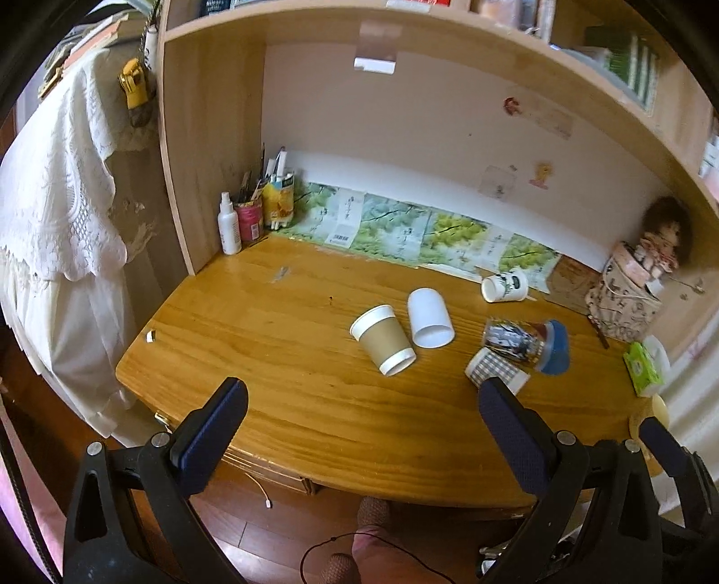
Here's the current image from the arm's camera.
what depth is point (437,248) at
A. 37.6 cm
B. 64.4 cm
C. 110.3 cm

B. 64.4 cm

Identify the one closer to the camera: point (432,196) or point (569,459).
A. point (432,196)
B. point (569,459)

B. point (569,459)

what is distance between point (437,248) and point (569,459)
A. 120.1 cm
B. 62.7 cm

B. 62.7 cm

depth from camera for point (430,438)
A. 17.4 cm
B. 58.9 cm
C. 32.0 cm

C. 32.0 cm

